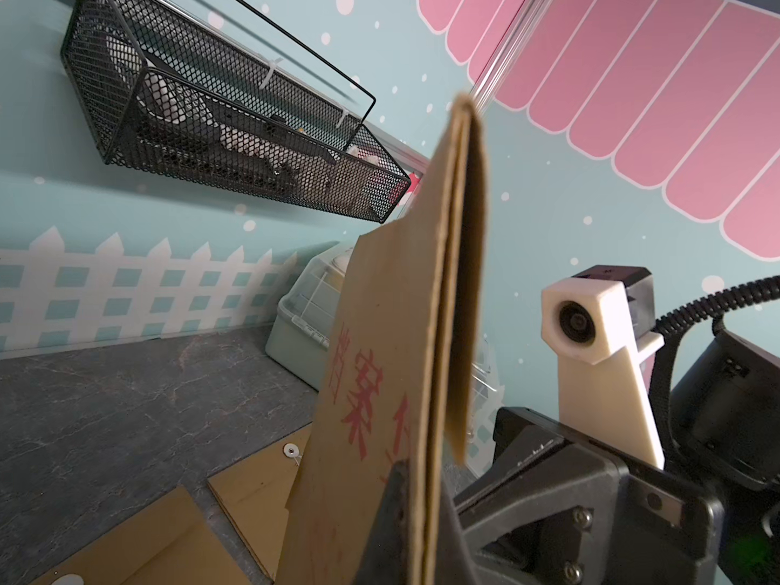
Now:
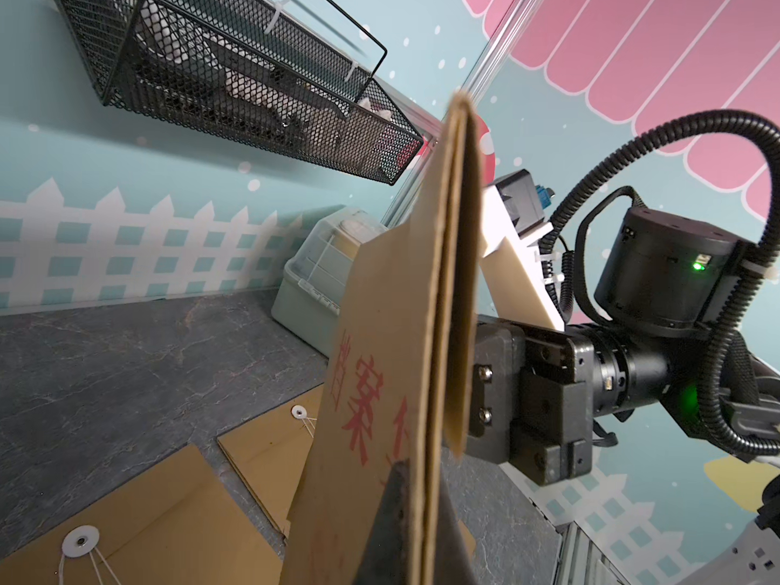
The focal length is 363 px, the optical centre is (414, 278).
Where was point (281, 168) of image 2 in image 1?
[275, 210]
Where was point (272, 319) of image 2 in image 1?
[266, 355]
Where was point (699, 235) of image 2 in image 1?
moved
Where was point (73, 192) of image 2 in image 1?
[74, 239]
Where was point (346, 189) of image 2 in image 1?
[339, 227]
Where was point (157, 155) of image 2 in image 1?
[156, 201]
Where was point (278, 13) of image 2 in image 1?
[272, 70]
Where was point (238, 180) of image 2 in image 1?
[234, 221]
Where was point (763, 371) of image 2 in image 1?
moved
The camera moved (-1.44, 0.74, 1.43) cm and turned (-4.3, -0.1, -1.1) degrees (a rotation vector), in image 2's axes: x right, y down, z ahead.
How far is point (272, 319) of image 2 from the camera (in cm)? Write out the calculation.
Match in image 1: (266, 355)
Lens distortion: small
Without the rotation = (266, 355) rotated by (4.3, 0.1, 1.1) degrees = (267, 324)
Parallax in x = 267 − 272 = -5 px, too small to triangulate
Depth ≈ 68.4 cm
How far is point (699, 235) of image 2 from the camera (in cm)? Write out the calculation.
Match in image 1: it moved, so can't triangulate
Depth ≈ 19.1 cm
